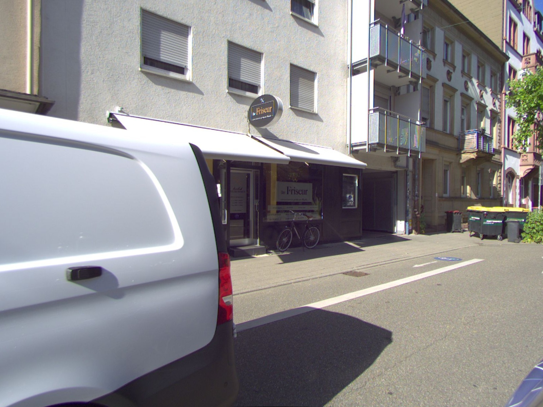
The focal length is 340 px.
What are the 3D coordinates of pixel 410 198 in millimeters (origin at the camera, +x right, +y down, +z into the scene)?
(6129, -225, 14669)

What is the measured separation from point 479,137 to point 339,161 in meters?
12.2

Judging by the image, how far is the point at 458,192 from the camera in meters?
18.1

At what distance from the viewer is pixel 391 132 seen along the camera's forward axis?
449 inches

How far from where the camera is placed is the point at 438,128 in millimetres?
16385

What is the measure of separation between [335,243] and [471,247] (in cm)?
498

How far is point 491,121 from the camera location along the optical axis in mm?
21129

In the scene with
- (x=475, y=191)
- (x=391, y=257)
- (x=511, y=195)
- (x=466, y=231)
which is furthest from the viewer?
(x=511, y=195)

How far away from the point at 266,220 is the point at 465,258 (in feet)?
18.5

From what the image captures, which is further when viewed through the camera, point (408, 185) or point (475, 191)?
point (475, 191)

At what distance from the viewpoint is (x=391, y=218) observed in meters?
15.3

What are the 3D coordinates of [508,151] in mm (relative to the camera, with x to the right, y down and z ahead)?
(16664, -3486, 23298)

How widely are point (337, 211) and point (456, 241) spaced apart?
506 cm

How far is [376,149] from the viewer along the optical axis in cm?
1224

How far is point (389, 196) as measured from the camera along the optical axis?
1529 centimetres

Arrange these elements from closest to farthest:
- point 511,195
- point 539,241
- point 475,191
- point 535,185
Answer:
point 539,241
point 475,191
point 511,195
point 535,185

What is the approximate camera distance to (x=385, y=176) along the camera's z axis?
1571 cm

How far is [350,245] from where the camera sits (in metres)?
11.2

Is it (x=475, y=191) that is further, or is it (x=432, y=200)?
(x=475, y=191)

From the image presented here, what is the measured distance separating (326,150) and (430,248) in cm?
475

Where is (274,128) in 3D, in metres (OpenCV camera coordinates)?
(0.12, -2.13, 9.89)

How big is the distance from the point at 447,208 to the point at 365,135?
8.50 meters
